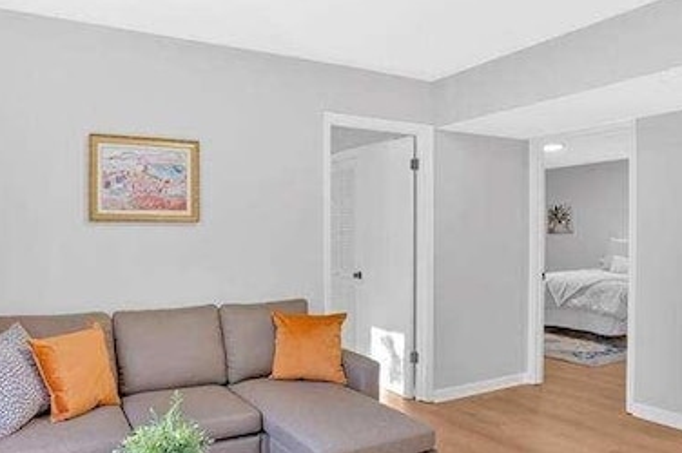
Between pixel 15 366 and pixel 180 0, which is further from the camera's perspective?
pixel 180 0

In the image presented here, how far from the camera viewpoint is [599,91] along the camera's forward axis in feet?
11.1

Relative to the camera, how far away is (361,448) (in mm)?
2391

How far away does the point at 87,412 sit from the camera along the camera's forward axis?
2627mm

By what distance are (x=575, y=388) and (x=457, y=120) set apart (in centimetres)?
237

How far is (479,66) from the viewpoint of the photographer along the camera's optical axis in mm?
4119

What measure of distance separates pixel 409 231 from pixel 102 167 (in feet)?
7.31

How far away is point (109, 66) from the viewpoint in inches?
131

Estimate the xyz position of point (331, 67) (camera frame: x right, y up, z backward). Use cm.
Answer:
(-7, 106, -407)

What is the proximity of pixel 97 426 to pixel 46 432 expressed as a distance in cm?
20

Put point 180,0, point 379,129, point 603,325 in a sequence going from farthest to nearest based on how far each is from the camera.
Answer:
point 603,325 → point 379,129 → point 180,0

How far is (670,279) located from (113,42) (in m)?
3.77

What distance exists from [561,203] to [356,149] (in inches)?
220

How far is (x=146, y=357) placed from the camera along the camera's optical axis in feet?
10.1

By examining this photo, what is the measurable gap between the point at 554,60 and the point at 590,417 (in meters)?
2.37

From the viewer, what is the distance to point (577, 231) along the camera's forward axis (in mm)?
9263

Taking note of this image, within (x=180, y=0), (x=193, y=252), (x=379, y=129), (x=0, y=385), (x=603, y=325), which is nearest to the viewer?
(x=0, y=385)

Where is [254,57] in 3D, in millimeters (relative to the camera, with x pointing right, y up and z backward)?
(-541, 1057, -3777)

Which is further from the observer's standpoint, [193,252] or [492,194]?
[492,194]

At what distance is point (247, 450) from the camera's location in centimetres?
278

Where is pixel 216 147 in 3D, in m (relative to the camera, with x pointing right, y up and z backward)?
(-0.75, 0.47, -3.63)

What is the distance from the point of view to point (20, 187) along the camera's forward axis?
3.07 meters

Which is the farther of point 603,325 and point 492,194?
point 603,325
